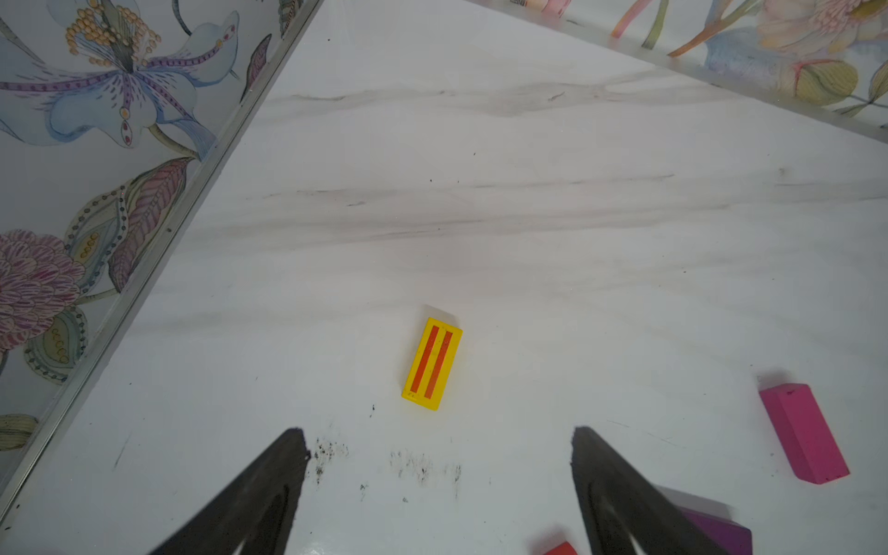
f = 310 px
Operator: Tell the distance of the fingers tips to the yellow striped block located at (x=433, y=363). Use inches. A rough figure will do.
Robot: 5 inches
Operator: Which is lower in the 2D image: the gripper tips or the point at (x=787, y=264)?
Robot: the gripper tips
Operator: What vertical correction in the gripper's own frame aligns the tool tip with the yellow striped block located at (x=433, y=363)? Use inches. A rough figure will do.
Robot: 3 inches down
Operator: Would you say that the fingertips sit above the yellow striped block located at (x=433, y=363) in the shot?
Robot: no
